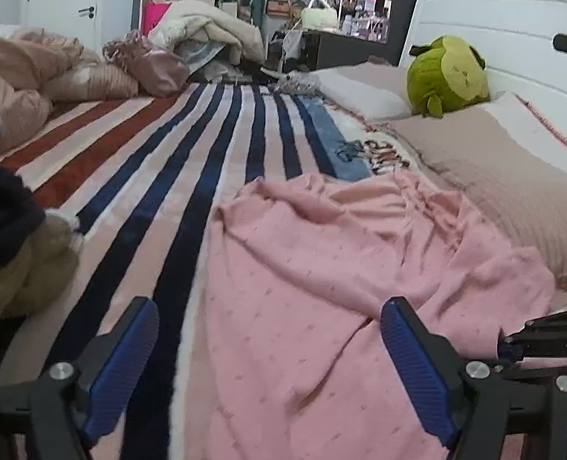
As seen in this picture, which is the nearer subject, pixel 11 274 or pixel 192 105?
pixel 11 274

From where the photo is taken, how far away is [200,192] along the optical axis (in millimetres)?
481

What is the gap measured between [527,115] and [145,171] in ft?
3.007

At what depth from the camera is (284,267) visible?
1.076 feet

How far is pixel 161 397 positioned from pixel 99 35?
131.21 inches

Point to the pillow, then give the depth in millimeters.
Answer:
(495, 168), 489 millimeters

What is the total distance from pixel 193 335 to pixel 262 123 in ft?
2.255

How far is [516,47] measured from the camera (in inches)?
29.55

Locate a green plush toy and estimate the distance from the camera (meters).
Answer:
(445, 76), 0.743 meters

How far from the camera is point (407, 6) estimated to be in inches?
51.87

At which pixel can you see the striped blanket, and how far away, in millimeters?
[172,145], 633 millimeters

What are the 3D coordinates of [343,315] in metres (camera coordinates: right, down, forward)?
(0.051, 0.074, 0.285)

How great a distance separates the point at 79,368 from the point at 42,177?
0.517 metres

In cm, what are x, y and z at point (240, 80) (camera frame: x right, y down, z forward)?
(-24.6, -87.1, 184.8)

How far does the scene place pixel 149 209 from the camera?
0.417 metres

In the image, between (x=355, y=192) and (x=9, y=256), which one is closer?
(x=9, y=256)

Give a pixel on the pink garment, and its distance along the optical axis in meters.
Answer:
(328, 307), 0.294 meters

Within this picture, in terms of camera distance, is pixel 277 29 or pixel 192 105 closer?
pixel 192 105

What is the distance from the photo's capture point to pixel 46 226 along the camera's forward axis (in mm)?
245

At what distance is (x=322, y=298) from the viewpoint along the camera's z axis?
306 mm

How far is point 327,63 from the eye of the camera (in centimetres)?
145.3
